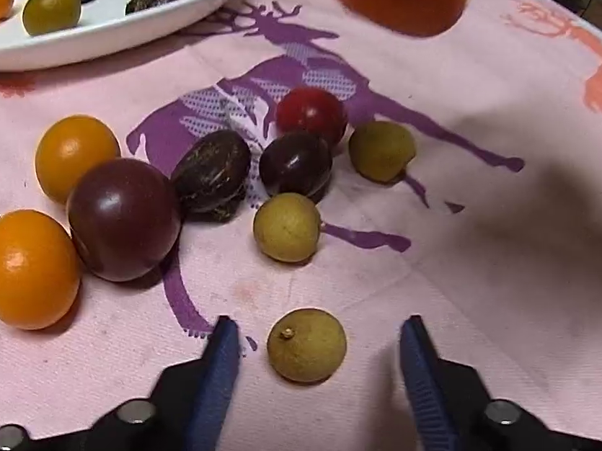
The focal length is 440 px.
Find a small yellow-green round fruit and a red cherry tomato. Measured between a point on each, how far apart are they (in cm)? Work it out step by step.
Small yellow-green round fruit: at (306, 346), depth ≈ 12.1 cm
Red cherry tomato: at (312, 114), depth ≈ 18.4 cm
Gap in the image plane ≈ 8.0 cm
Depth gap = 18.4 - 12.1 = 6.3 cm
Total distance = sqrt(gap in the image plane^2 + depth gap^2) = sqrt(8.0^2 + 6.3^2) = 10.2 cm
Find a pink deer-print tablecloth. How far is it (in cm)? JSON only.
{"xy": [539, 249], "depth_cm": 17.8}
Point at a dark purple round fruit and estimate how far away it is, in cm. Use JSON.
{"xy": [124, 218], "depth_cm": 12.7}
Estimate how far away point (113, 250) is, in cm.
12.7
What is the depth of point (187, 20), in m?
0.233
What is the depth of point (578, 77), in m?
0.292
